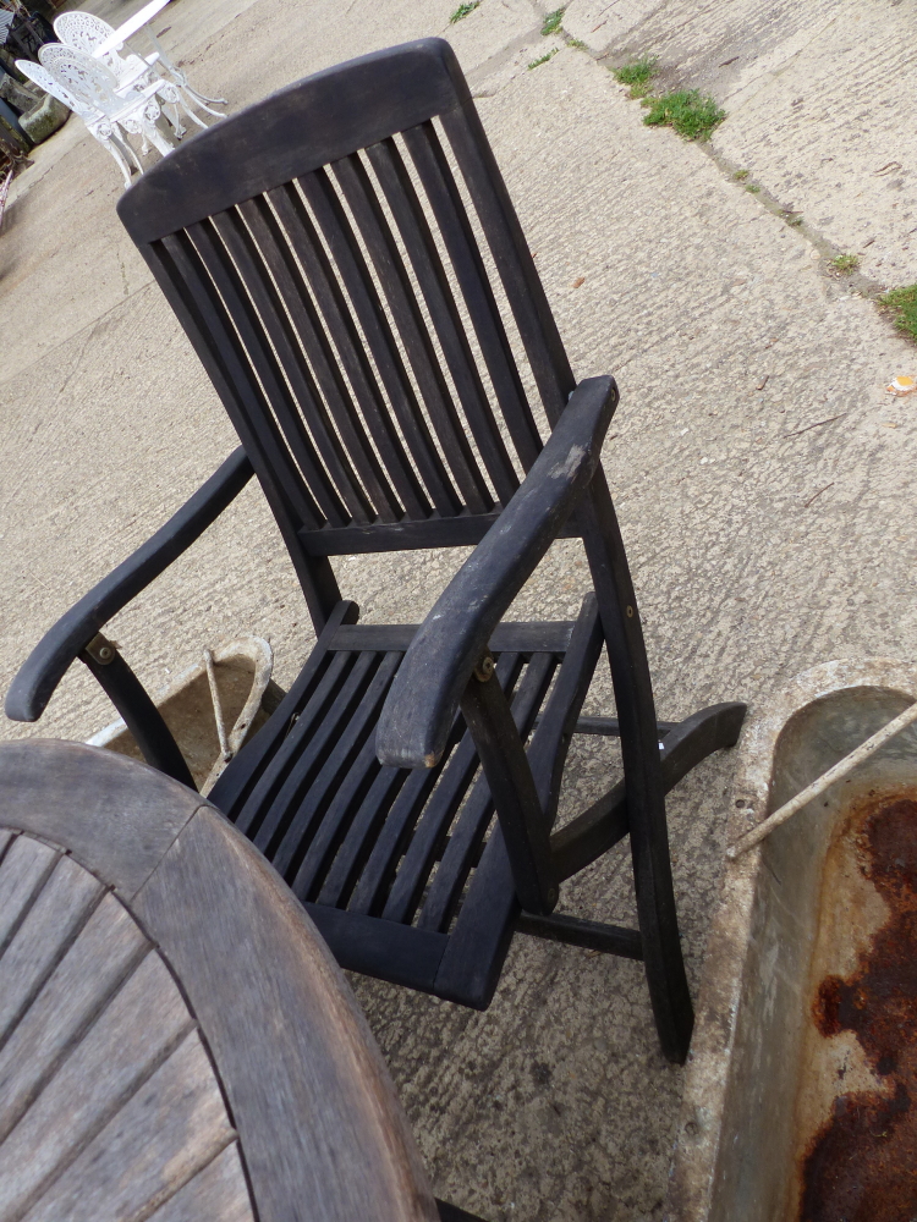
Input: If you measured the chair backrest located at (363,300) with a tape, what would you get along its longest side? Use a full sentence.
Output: Based on the photo, the length of the chair backrest located at (363,300) is estimated at 0.52 meters.
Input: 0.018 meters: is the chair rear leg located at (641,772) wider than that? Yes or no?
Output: yes
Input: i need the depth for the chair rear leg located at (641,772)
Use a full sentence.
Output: By my estimate, the chair rear leg located at (641,772) is 1.32 meters from the camera.
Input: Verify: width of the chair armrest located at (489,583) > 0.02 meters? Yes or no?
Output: yes
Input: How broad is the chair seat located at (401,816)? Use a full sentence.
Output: The true width of the chair seat located at (401,816) is 0.40 meters.
